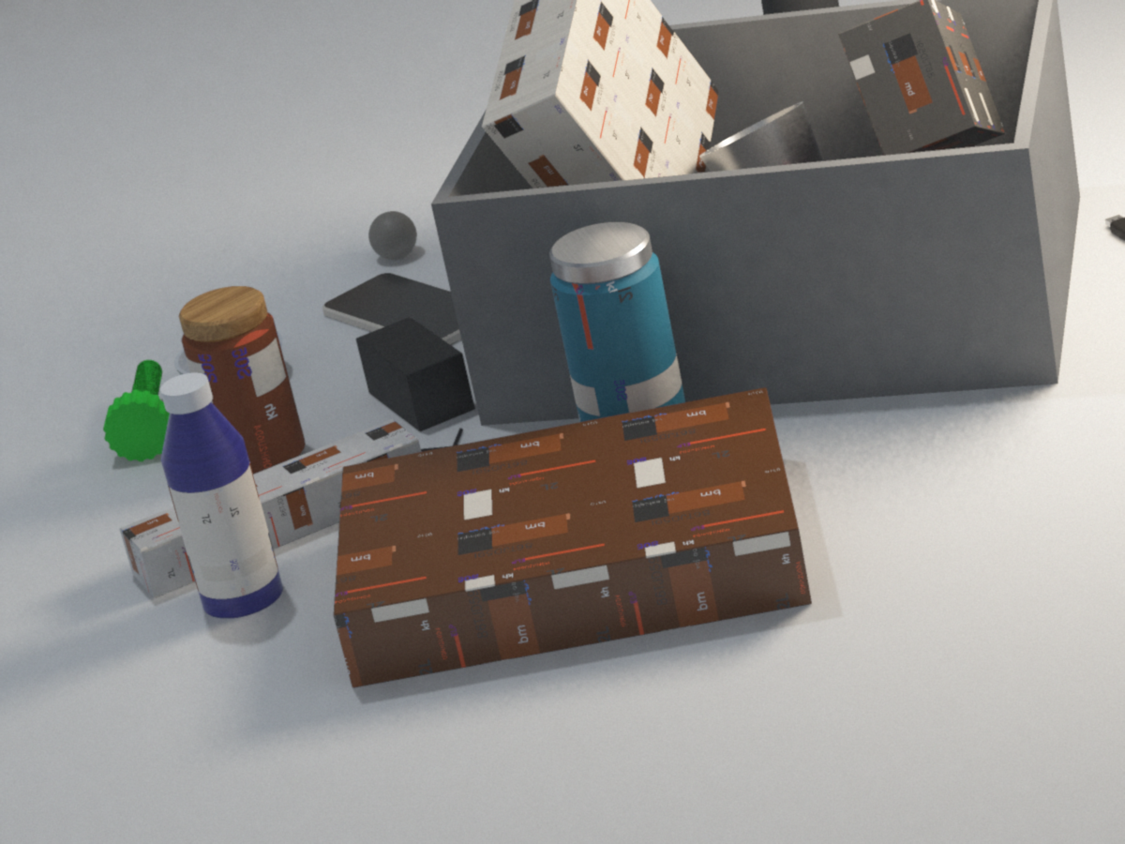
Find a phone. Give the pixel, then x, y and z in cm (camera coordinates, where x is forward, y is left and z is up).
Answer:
(396, 306), at (221.4, 12.7, 8.8)

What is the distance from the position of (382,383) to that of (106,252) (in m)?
0.472

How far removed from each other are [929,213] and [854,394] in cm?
14.4

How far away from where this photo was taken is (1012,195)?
6.102 ft

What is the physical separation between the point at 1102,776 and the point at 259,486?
64.6 centimetres

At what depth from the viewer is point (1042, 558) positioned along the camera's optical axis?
1.726 metres

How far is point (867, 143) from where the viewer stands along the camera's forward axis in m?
2.178

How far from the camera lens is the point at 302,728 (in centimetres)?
171.4

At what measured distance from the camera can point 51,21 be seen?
3.062 m

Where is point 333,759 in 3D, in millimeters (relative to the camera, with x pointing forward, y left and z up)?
(1678, 133, -195)

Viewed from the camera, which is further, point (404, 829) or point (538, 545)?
point (538, 545)

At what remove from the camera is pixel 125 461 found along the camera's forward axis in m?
2.080

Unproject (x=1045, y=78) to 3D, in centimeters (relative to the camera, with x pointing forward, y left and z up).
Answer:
(198.1, -33.0, 23.5)

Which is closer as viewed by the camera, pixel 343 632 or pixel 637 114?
pixel 343 632

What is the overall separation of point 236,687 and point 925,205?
539 mm

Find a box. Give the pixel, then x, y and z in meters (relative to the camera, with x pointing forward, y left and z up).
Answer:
(565, 538), at (1.748, -0.002, -0.070)

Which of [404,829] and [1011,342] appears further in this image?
[1011,342]

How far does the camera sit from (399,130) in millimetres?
2573

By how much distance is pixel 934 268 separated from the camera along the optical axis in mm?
1896
